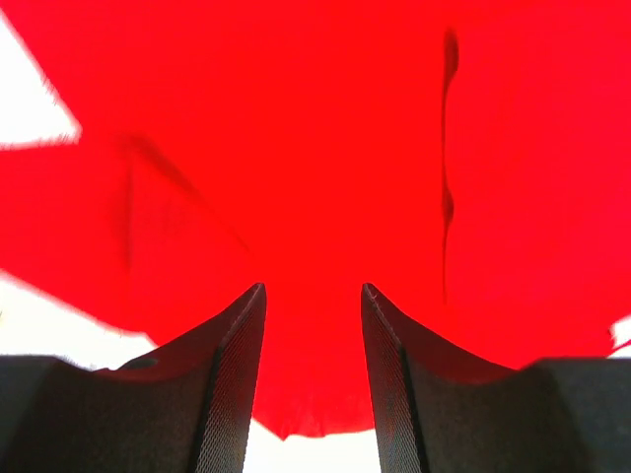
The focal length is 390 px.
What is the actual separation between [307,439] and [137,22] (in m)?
0.258

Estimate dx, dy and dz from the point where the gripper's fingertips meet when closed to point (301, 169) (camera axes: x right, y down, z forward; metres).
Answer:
(-0.006, -0.054, 0.041)

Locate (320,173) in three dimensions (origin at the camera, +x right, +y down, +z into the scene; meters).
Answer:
(0.003, -0.033, 0.193)

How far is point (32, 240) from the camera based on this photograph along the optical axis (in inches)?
7.05

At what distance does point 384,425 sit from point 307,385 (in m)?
0.158

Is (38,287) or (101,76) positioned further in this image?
(38,287)

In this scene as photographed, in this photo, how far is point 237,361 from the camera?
9.3 cm

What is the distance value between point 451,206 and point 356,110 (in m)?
0.075

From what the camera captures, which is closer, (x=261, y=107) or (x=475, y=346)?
(x=261, y=107)

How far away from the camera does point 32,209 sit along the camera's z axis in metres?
0.174

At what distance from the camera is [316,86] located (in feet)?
0.577

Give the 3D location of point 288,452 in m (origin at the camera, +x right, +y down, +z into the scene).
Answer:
(-0.019, 0.146, 0.265)

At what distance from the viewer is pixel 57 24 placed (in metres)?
0.150

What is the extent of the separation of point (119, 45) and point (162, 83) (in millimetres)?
20

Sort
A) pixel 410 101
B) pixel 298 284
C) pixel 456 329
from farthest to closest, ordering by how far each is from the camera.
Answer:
pixel 456 329, pixel 298 284, pixel 410 101

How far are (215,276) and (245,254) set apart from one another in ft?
0.066

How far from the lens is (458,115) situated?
19.1 cm

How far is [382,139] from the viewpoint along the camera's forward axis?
191 millimetres

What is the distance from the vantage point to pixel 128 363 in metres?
0.074

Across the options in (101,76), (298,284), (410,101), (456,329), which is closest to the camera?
(101,76)

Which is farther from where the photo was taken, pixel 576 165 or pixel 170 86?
pixel 576 165

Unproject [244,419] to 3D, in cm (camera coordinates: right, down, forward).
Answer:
(-1.9, 4.8, 10.3)

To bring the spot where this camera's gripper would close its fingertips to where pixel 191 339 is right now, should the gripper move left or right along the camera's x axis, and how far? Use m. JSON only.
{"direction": "left", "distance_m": 0.028}

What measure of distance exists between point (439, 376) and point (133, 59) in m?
0.167

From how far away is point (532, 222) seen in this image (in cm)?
22.4

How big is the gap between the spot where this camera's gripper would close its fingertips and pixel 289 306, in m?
0.074

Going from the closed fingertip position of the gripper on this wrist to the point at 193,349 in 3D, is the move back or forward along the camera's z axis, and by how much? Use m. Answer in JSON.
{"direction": "back", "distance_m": 0.066}
